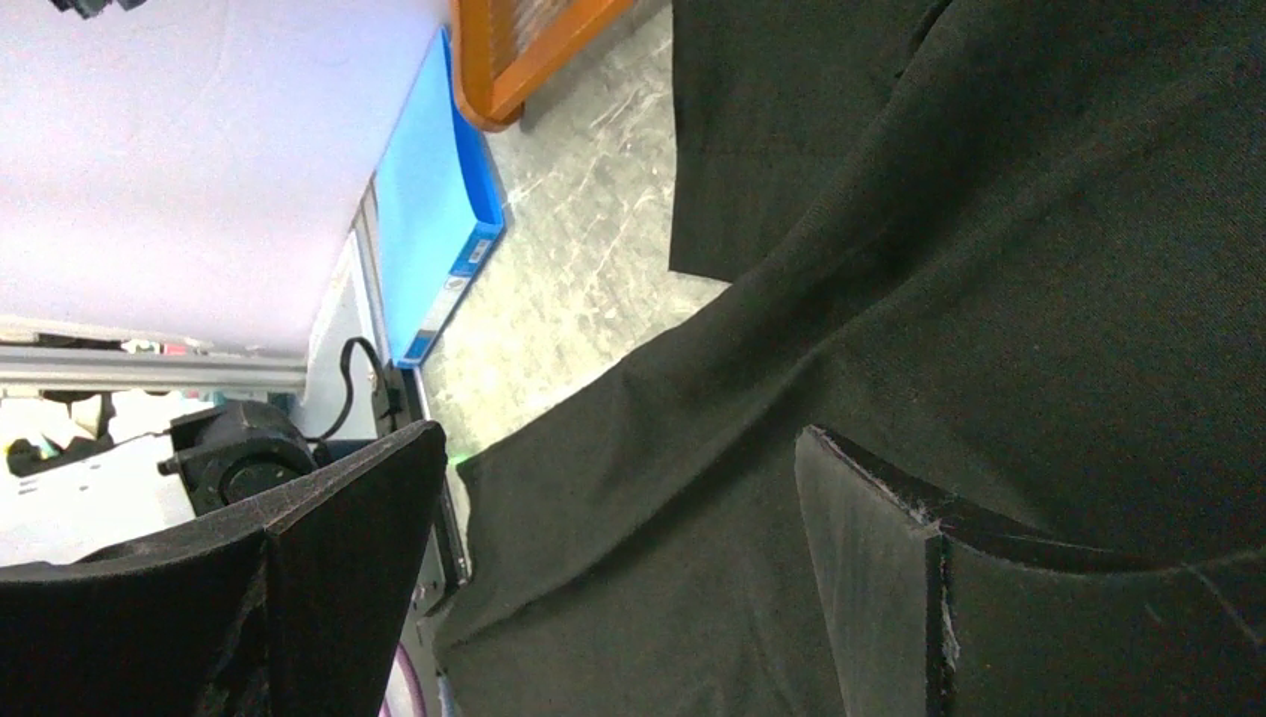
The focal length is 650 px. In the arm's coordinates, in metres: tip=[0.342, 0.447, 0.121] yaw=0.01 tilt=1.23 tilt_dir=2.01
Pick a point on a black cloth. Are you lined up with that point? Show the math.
Black cloth: at (995, 314)
Going straight down, the gripper lands at: (852, 442)
Error right in the image ≈ 0.048 m
Error up in the image ≈ 0.034 m
Image right, in the arm's axes = (cos(yaw), sin(yaw)) = (cos(0.01), sin(0.01)) = (1.000, 0.010)
Image up, in the arm's axes = (-sin(yaw), cos(yaw)) = (-0.010, 1.000)
Move = error right · image right + error up · image up = 0.048 · (1.000, 0.010) + 0.034 · (-0.010, 1.000) = (0.048, 0.034) m
Goal = tip + move = (0.342, 0.447) + (0.048, 0.034) = (0.390, 0.481) m
Distance to move = √(0.048² + 0.034²) = 0.059 m
Lined up (within 0.02 m)? 0.059 ≥ 0.02, so no
